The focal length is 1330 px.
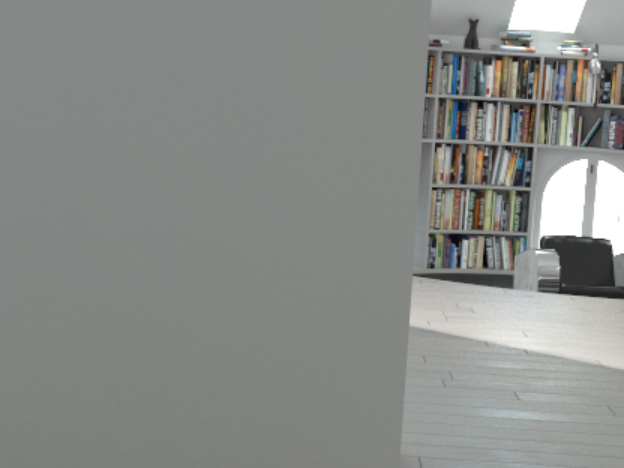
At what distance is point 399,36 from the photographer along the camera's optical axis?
328cm

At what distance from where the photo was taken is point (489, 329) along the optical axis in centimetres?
617

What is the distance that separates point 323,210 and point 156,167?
1.42 ft

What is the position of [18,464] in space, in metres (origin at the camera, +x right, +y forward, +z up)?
(-0.75, 3.43, -0.59)

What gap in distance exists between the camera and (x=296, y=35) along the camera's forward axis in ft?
10.8

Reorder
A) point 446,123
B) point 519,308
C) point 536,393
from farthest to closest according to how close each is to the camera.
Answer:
point 446,123, point 519,308, point 536,393

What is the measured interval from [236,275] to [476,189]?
335 inches

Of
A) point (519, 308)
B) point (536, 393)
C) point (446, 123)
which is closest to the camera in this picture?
point (536, 393)

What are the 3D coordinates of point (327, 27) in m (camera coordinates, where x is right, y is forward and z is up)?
(0.04, 3.28, 0.51)

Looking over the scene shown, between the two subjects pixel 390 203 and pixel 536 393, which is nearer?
pixel 390 203

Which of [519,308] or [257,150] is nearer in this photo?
[257,150]

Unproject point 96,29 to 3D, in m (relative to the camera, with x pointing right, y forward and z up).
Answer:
(-0.54, 3.28, 0.51)

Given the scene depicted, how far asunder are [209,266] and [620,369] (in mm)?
2662

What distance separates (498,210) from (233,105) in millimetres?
8429

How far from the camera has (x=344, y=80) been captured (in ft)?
10.8

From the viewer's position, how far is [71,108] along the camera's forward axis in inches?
130

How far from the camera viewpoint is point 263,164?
10.9ft

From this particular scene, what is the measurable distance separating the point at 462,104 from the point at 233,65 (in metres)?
8.26

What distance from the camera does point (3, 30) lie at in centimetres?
328

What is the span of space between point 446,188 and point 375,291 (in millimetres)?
8222

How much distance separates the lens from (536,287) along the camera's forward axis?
30.3 ft

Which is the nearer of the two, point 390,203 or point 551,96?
point 390,203

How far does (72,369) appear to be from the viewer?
11.1 feet
